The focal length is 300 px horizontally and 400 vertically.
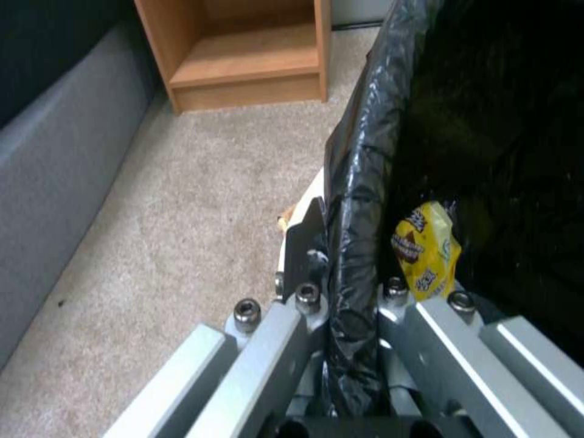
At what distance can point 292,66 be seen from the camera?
66.9cm

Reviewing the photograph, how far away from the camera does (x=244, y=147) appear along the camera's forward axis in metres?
0.641

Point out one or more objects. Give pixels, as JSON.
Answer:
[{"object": "folded liner", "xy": [359, 182]}]

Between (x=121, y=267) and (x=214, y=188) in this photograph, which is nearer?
(x=121, y=267)

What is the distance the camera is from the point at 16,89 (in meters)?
0.445

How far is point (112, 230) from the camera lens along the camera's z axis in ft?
1.848

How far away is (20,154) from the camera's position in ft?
1.417

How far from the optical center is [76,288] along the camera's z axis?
1.635 feet

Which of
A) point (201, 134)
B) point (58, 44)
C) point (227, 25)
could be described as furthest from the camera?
point (227, 25)

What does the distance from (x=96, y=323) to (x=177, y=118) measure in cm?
43.2

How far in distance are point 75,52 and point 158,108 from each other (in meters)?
0.258

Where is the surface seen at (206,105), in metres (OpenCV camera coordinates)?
(-0.212, -0.221, 0.748)

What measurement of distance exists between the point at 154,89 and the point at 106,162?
26.2 cm

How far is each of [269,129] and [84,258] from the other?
15.93 inches

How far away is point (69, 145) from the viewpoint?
20.38 inches

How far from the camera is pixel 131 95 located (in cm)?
70.3

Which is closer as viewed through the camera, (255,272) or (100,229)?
(255,272)

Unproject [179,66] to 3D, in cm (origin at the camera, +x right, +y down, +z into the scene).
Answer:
(-28.5, -29.9, 75.5)
